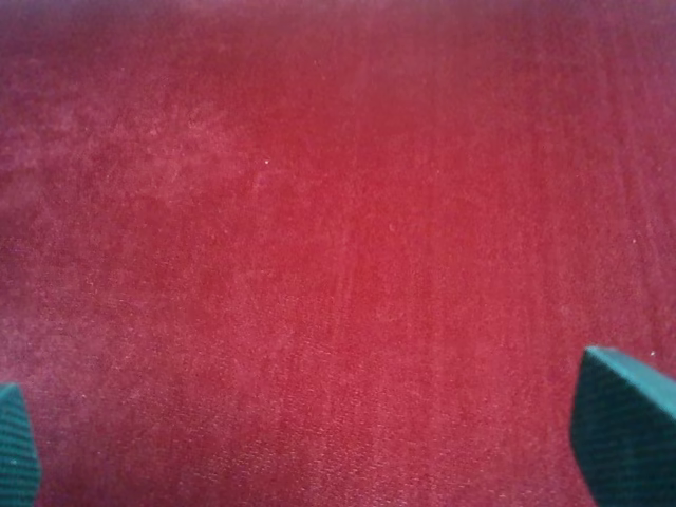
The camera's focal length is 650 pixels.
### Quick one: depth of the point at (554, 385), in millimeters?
383 mm.

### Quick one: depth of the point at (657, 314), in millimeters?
406 mm.

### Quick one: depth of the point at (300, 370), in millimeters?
392 mm.

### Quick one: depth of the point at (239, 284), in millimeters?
426 mm.

